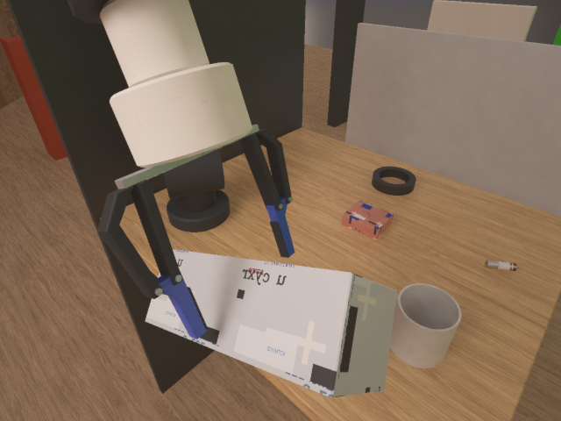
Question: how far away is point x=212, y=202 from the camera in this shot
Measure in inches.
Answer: 30.6 inches

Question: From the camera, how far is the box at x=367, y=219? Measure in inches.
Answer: 29.5 inches

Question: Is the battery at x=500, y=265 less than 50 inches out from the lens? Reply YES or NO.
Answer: YES

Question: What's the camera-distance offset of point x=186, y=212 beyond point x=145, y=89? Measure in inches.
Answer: 22.2 inches

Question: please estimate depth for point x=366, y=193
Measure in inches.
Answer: 34.8 inches

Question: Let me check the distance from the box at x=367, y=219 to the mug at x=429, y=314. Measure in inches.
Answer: 9.8 inches

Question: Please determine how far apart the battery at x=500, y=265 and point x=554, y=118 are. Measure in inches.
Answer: 23.3 inches

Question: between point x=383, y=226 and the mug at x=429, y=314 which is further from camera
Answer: Point x=383, y=226

